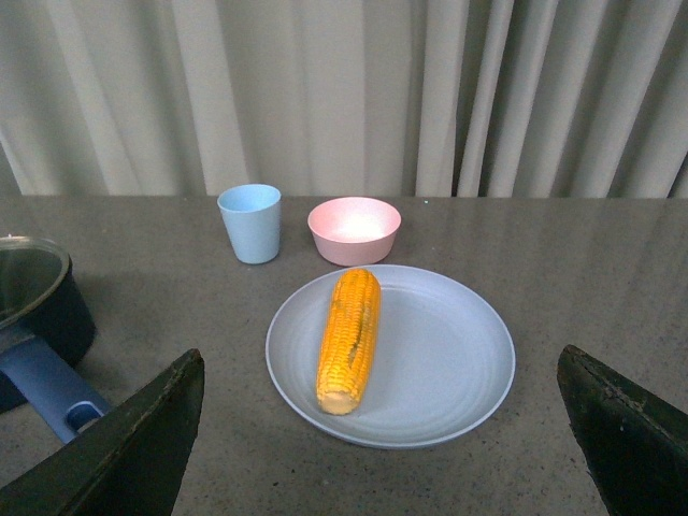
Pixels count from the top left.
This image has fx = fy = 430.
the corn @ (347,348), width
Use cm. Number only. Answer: 4.6
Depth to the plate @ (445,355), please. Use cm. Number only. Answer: 41.0
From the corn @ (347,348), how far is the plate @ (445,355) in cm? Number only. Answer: 10.8
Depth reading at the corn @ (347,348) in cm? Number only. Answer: 35.9
